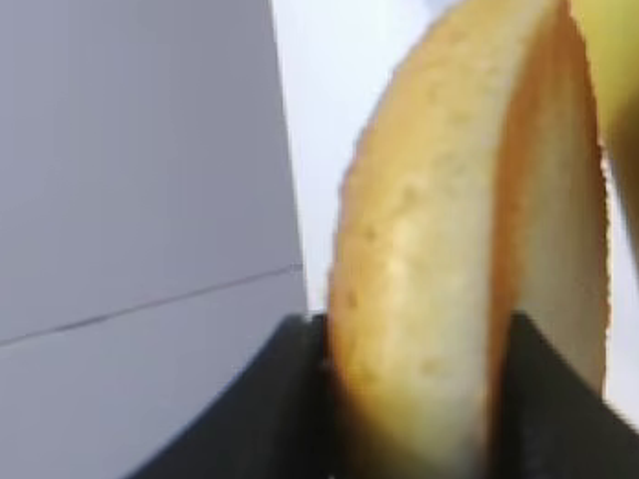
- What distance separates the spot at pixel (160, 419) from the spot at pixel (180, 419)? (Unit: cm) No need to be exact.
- approximately 2 cm
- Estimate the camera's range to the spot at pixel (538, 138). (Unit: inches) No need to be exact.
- approximately 5 in
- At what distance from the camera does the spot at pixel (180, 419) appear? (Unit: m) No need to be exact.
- approximately 1.09 m
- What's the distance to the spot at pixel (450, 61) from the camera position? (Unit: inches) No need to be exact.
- approximately 4 in
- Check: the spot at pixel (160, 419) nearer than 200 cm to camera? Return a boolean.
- true
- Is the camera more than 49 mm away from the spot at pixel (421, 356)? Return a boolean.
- true
